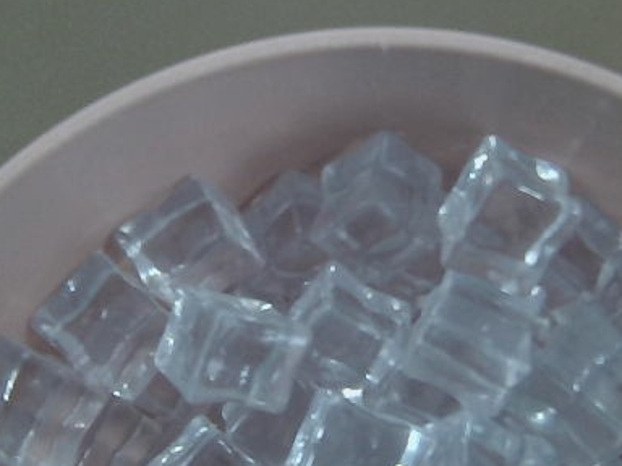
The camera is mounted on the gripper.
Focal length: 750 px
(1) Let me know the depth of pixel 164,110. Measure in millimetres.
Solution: 137 millimetres
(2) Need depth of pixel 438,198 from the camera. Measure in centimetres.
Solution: 15.5 centimetres
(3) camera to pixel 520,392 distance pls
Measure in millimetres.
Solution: 151 millimetres
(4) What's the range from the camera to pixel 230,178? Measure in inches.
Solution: 6.3 inches
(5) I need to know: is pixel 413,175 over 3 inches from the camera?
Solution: yes
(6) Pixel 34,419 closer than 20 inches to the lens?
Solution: yes
